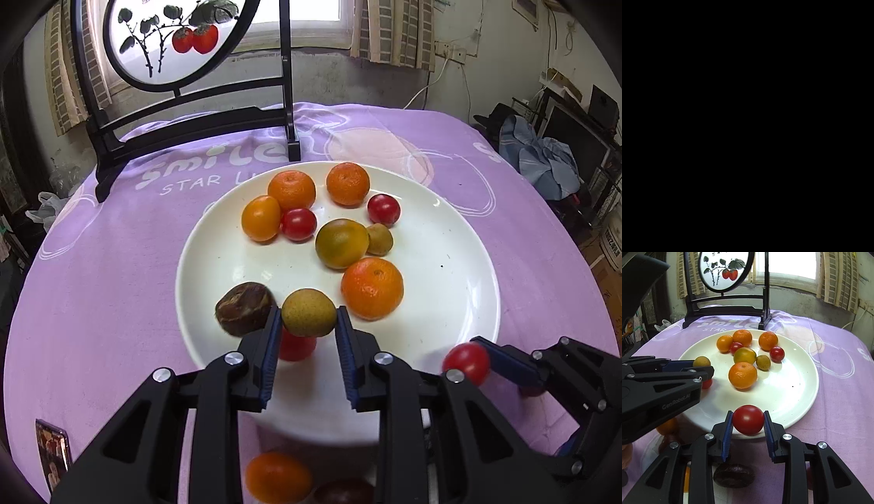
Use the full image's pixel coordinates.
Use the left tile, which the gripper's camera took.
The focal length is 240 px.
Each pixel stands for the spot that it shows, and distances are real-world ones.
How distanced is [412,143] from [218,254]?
340mm

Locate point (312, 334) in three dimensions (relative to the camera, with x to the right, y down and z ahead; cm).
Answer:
(0.2, 3.8, 11.2)

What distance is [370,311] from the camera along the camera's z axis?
0.15 metres

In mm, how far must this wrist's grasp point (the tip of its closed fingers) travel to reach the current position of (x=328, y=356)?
42

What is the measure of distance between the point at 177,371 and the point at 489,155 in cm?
56.2

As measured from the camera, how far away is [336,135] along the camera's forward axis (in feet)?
1.13

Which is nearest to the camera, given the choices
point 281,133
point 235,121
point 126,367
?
point 126,367

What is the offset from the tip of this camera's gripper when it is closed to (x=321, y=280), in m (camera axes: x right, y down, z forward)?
(0.011, -0.015, 0.059)

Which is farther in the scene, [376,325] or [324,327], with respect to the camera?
[376,325]

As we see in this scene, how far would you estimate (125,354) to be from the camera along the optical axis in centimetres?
14.6

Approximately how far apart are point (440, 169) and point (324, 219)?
21.0cm

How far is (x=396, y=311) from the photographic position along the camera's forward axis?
17.1cm

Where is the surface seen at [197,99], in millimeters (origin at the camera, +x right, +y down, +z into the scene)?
(-166, -237, 276)

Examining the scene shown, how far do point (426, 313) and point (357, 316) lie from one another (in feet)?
0.19

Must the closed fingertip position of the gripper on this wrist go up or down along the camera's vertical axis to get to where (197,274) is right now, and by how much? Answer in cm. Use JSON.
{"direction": "up", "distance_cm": 2.1}

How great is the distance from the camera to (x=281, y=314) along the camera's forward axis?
0.377 ft

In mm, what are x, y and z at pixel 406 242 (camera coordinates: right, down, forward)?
(95, -12, 213)

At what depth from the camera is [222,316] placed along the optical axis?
14.3cm

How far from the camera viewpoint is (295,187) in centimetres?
20.8

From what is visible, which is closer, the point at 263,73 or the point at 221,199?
the point at 221,199

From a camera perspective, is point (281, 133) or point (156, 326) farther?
point (281, 133)

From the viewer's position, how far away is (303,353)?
0.14 m

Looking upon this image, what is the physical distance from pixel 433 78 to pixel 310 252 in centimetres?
110.7

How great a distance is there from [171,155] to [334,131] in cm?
28.1

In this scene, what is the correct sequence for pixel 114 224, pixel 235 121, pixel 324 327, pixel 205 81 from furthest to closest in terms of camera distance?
pixel 205 81 > pixel 235 121 > pixel 114 224 > pixel 324 327

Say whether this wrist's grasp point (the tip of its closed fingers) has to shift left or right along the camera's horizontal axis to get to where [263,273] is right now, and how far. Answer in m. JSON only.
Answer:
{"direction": "left", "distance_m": 0.036}

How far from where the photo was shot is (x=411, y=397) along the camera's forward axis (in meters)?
0.06
